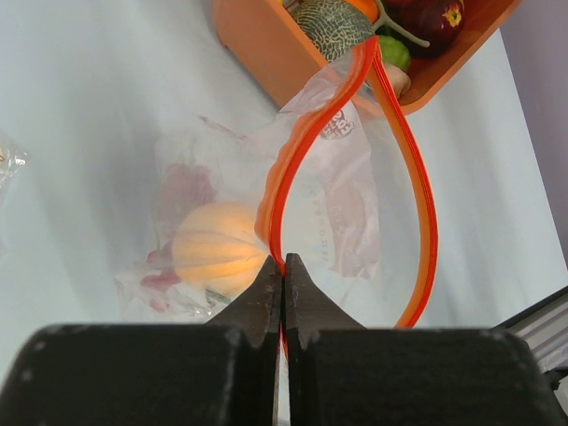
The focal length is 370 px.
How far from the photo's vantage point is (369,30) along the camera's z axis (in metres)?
0.39

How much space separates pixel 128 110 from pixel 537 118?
0.69 metres

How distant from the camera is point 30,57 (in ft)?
1.28

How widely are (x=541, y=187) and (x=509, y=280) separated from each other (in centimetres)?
18.7

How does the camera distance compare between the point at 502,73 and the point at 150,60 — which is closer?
the point at 150,60

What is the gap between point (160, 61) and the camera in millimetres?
436

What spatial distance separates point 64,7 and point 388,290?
527mm

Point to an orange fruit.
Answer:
[218,258]

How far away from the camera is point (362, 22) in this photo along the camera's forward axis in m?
0.39

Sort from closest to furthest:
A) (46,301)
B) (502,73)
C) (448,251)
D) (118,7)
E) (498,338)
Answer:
(498,338) → (46,301) → (118,7) → (448,251) → (502,73)

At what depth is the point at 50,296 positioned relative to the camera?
1.232 ft

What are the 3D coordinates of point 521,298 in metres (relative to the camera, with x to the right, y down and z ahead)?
(0.402, 0.145, 0.605)

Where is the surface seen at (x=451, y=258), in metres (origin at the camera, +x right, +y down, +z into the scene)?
(0.260, 0.070, 0.559)

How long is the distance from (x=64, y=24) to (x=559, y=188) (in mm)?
810

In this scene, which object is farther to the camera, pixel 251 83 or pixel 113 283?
pixel 251 83

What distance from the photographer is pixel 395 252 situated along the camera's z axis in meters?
0.53

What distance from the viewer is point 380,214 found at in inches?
20.59

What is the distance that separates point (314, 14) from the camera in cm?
37.8
